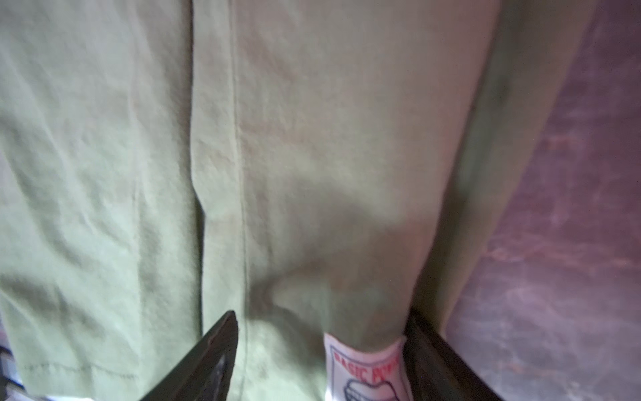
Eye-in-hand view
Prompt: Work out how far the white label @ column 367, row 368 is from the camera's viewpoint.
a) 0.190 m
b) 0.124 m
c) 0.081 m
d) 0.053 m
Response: c

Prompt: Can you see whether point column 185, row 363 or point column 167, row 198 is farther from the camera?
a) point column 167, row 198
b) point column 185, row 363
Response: a

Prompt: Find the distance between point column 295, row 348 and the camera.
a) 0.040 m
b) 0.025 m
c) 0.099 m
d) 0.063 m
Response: c

